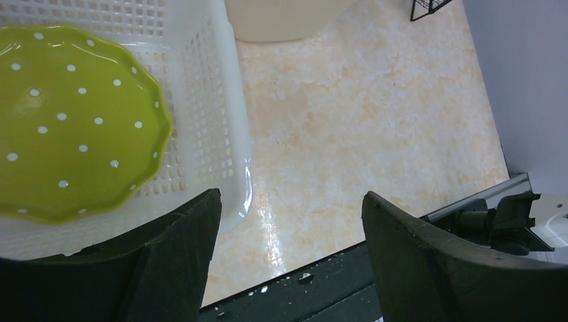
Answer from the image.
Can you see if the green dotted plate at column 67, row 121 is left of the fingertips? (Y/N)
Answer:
Y
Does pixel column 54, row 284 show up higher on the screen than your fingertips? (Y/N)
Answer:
N
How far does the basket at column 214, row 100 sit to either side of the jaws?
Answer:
left by 7.6 centimetres
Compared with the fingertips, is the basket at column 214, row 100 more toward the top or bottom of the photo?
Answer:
top
